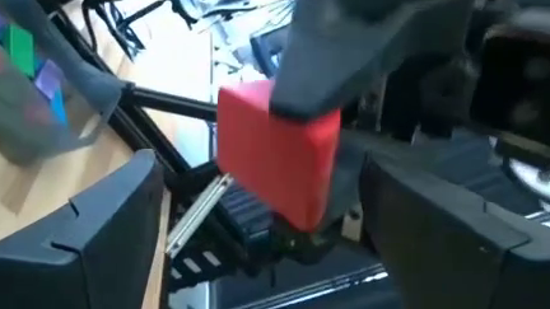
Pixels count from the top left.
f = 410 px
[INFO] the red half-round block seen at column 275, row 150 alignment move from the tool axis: Right 4 mm and up 6 mm
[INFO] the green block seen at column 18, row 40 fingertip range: 416 mm
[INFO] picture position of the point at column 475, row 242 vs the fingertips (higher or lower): Lower
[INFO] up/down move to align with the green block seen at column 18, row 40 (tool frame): Down 35 mm
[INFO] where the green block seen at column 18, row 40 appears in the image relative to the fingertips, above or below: Above
